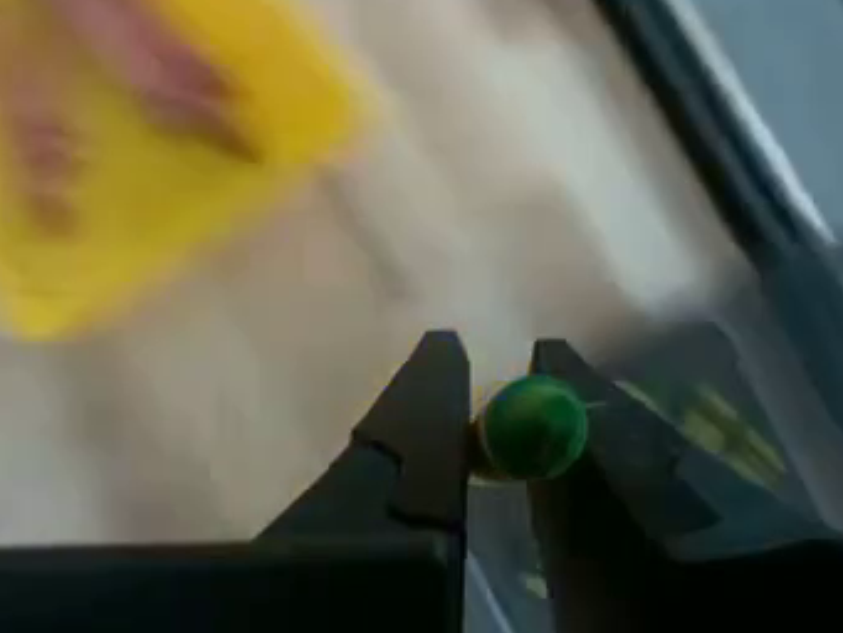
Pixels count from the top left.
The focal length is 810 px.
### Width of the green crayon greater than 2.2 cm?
No

